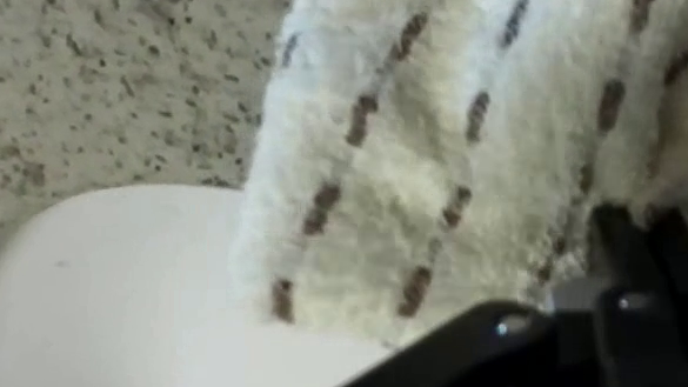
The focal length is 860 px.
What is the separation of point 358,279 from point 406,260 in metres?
0.011

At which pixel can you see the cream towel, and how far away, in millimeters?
(529, 2), 160 millimeters

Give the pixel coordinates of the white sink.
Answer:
(105, 378)

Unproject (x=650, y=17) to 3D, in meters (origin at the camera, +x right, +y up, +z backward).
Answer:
(0.056, 0.032, -0.150)

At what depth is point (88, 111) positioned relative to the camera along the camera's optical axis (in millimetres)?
273

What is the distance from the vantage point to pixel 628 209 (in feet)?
0.526

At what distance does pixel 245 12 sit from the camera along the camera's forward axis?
23.1 centimetres

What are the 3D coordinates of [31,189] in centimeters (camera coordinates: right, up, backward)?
(-10.0, 0.1, -29.9)

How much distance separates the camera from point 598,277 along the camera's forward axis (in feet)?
0.470

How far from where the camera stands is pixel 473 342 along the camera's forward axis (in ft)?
0.377

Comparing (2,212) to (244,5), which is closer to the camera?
(244,5)

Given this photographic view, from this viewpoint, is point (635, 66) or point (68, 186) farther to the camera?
point (68, 186)

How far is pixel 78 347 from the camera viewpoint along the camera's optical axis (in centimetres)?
31.7

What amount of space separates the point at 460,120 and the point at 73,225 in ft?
0.541

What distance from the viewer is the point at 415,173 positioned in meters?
0.176

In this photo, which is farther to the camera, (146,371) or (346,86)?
(146,371)

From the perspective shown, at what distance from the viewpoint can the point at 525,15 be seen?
16.2 cm

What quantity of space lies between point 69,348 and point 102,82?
104 millimetres

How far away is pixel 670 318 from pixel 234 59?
15.0cm
